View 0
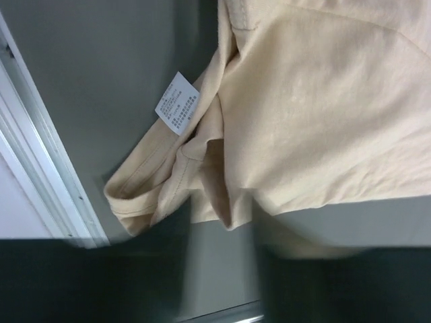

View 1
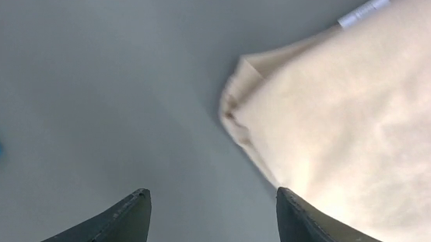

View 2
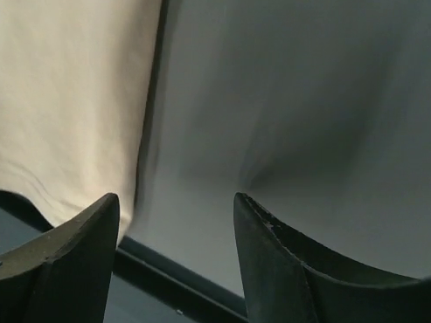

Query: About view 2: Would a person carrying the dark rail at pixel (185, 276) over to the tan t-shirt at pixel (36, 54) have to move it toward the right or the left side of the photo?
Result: Left.
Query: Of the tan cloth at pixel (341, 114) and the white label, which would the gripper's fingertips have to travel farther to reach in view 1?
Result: The white label.
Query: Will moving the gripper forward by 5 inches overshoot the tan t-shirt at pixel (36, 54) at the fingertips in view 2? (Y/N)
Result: Y.
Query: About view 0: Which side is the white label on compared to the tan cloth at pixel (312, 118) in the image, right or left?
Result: Left.
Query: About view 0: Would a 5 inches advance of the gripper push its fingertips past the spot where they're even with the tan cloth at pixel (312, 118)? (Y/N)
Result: Y.
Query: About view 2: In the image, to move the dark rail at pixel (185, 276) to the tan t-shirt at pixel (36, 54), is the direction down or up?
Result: Up.
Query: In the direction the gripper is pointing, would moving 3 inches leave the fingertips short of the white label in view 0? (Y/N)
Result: N.
